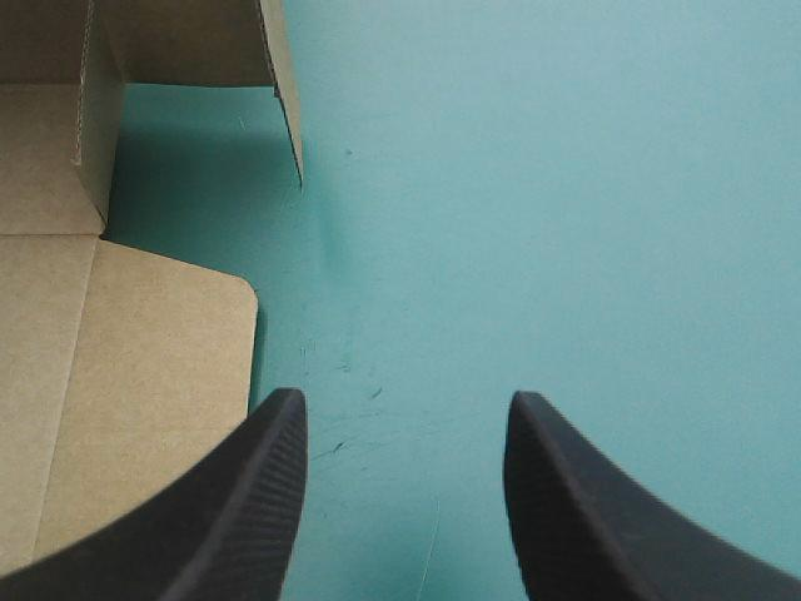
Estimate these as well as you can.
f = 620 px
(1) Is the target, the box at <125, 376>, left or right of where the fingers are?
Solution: left
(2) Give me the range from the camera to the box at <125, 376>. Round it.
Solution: approx. 0.32 m
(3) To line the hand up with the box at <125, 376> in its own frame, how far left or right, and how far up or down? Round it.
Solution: 0.14 m to the left; 0.09 m down
